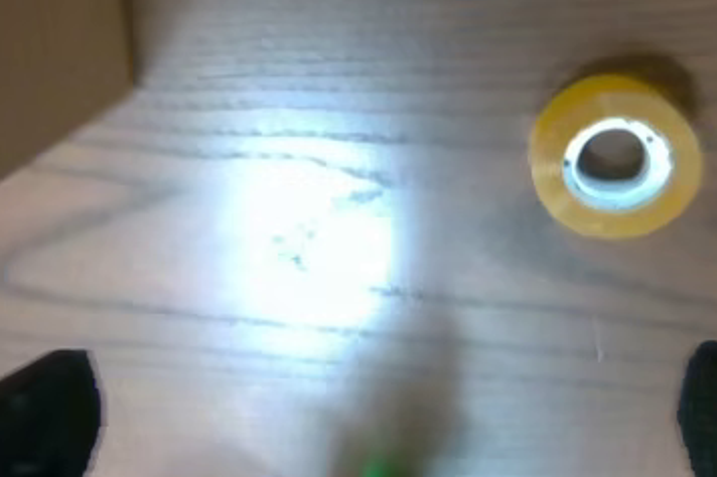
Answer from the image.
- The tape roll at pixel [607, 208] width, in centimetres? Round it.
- Around 5 cm across.
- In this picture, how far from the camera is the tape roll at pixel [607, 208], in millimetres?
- Around 229 mm.
